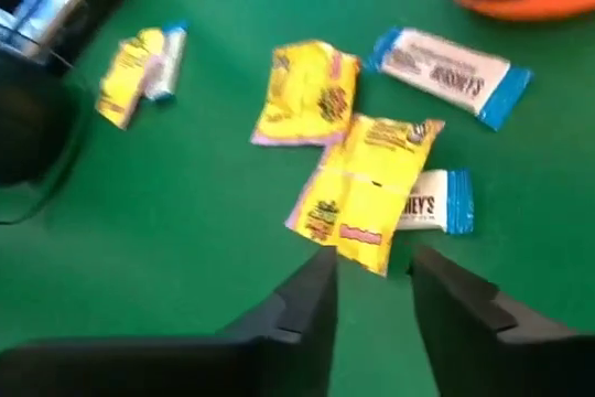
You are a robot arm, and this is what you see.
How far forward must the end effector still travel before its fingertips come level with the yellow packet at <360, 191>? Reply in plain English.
In the gripper's forward direction, the gap from the tips to the yellow packet at <360, 191> measures 0.084 meters.
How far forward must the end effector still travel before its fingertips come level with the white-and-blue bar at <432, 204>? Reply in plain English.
In the gripper's forward direction, the gap from the tips to the white-and-blue bar at <432, 204> measures 0.071 meters.
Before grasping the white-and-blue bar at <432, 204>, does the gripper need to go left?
no
